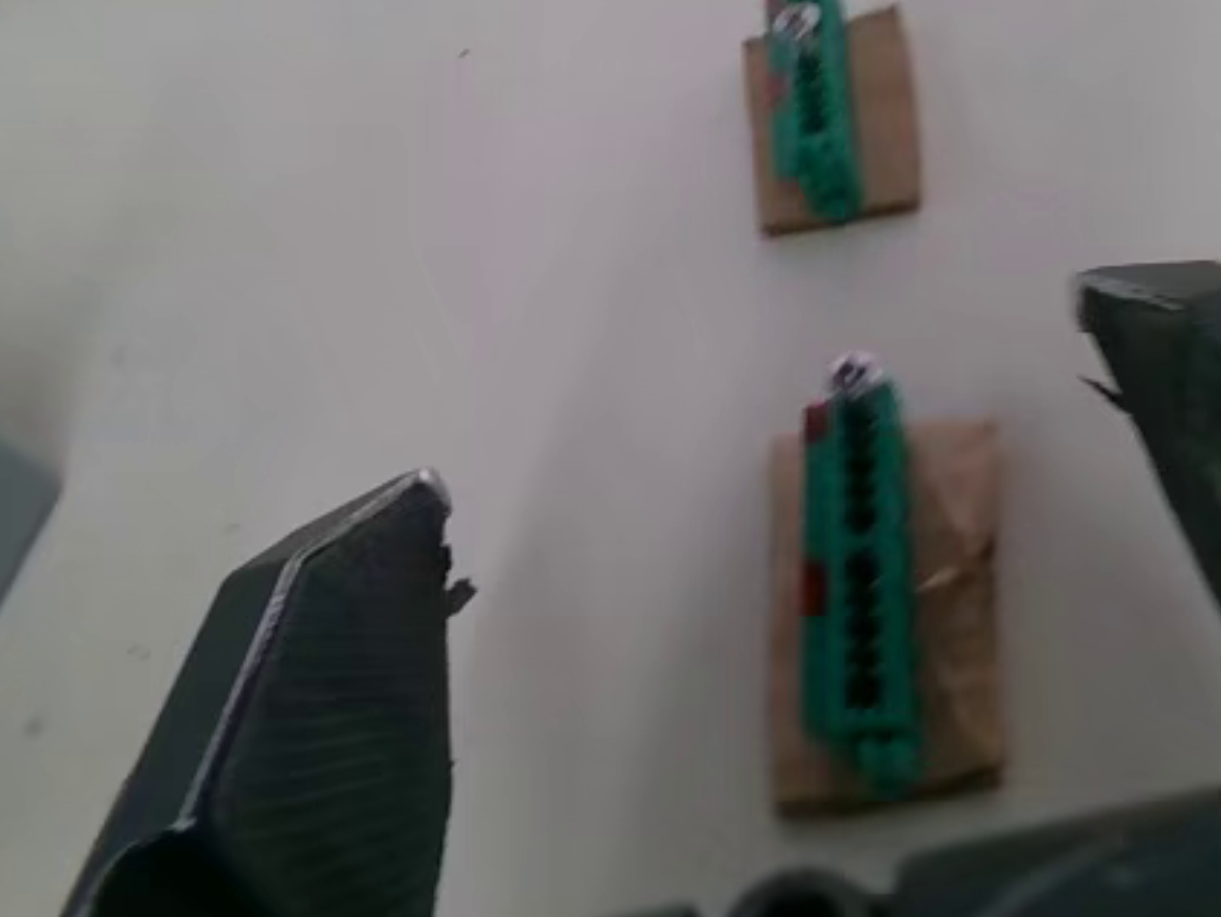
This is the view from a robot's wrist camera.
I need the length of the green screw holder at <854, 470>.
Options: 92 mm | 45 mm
45 mm
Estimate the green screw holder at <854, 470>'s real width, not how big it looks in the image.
11 mm.
